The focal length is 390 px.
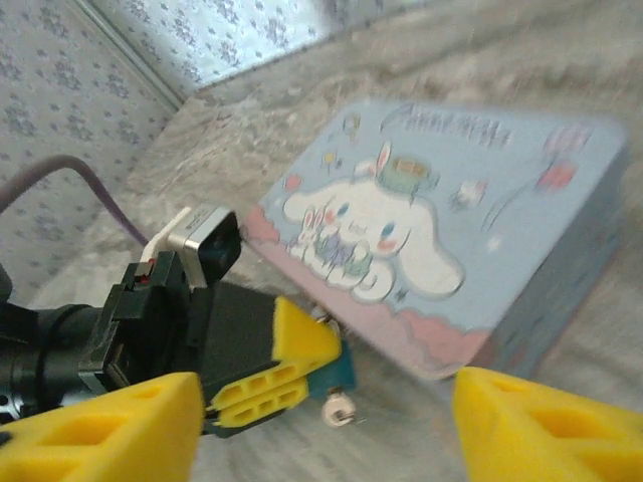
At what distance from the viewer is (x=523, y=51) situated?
1.075ft

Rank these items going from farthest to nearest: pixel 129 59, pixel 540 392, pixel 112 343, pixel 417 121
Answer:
pixel 129 59, pixel 417 121, pixel 112 343, pixel 540 392

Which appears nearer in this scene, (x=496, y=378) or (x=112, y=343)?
(x=496, y=378)

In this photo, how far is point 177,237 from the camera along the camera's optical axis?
220 millimetres

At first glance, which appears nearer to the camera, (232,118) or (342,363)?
(342,363)

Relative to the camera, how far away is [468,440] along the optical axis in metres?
0.088

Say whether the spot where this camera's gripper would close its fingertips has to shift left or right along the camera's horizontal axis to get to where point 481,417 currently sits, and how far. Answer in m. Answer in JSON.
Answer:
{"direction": "right", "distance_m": 0.032}

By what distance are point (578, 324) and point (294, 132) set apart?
1.153ft

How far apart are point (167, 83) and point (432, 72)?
604 mm

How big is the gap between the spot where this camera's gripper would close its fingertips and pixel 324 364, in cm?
9.4

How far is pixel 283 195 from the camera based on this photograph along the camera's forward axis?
245 millimetres

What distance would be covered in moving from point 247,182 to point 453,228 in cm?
31.9

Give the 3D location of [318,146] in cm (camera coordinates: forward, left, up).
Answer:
(25.4, 0.3, 6.1)

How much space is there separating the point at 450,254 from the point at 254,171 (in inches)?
13.10

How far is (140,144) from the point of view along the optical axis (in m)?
0.766

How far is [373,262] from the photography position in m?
0.176

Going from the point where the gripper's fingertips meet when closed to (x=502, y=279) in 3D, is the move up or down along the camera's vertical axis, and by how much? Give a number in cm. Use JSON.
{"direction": "up", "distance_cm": 2.2}

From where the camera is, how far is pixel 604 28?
0.295 meters

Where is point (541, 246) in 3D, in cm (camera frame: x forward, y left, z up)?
(13.9, -7.8, -0.2)

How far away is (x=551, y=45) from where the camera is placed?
1.031ft

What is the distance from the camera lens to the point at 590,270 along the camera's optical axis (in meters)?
0.180

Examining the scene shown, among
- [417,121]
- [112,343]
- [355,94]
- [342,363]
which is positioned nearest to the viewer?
[112,343]

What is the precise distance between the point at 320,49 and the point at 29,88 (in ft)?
1.552

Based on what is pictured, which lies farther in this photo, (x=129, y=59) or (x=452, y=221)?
(x=129, y=59)

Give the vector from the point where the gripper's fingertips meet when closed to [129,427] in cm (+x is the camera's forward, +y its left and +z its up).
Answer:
(-2.6, 3.5, 0.3)

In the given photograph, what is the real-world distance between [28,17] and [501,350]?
82.3 centimetres

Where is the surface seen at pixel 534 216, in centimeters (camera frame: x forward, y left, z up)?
(14.7, -8.0, 0.9)
